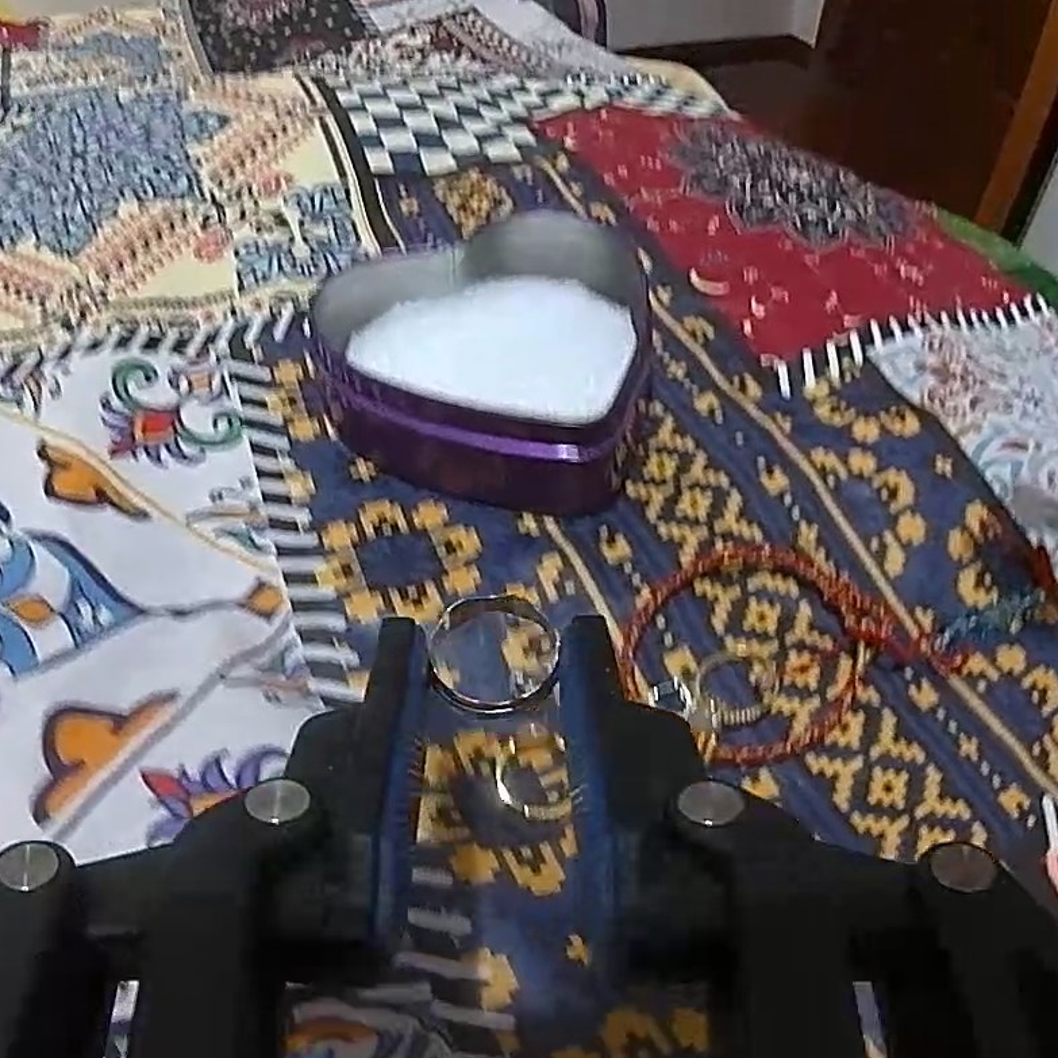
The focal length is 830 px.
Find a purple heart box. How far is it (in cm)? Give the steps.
Position in the image: (469, 451)
Opposite edges: (314, 363), (649, 363)
Size in pixels = 649 - 314 = 335 px
True size: about 8.9 cm
Depth = focal length * true size / size in pixels = 830 * 8.9 / 335 = 22.1 cm
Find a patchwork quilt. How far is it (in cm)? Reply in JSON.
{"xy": [11, 537], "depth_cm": 18.1}
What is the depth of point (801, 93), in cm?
194.1
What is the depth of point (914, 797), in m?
0.151
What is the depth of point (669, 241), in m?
0.301
